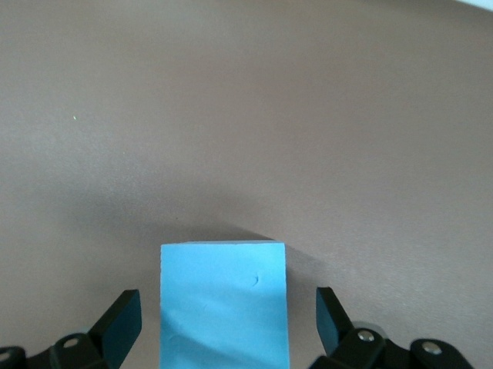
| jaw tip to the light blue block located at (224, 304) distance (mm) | 32 |
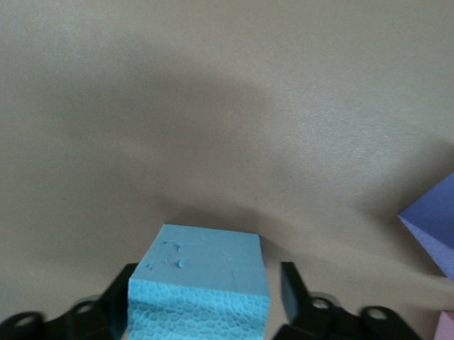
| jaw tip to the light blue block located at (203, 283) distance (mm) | 51 |
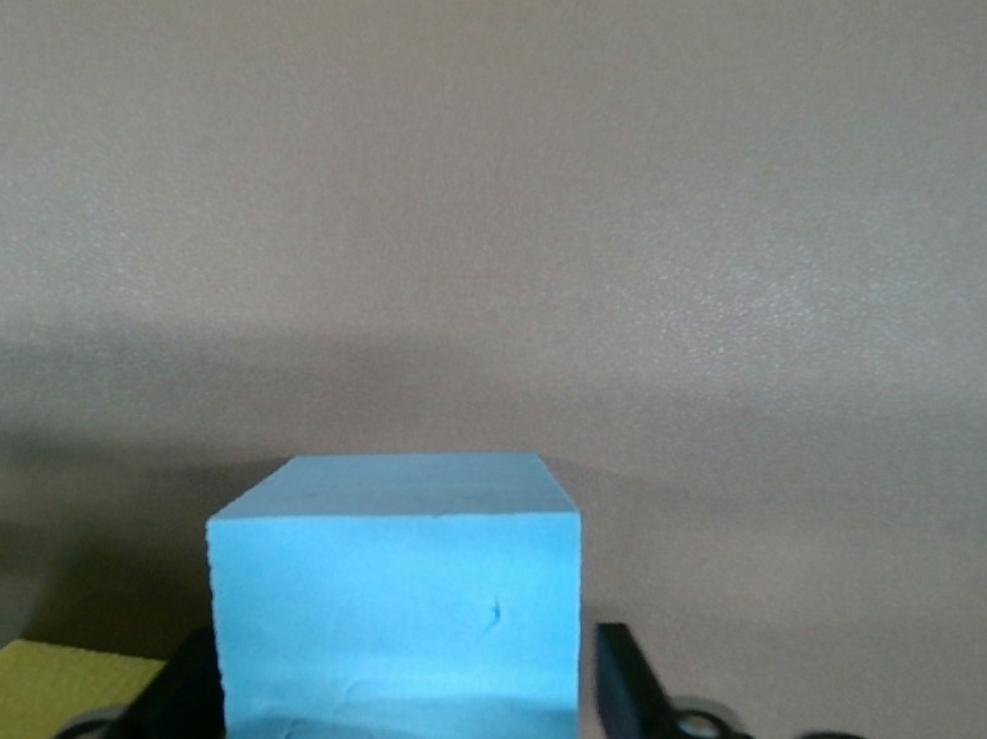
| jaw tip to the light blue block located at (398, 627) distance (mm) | 64 |
